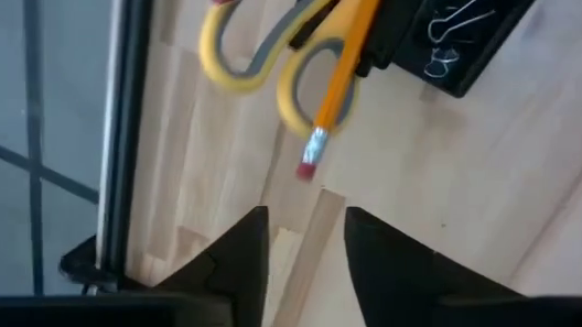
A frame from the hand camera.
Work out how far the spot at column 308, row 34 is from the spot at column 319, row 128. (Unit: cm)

4.2

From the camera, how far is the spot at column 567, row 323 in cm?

3.7

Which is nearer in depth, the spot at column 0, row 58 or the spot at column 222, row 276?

spot at column 222, row 276

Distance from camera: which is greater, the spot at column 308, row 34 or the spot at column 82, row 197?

spot at column 82, row 197

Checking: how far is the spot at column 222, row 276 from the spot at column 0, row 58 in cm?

203.2

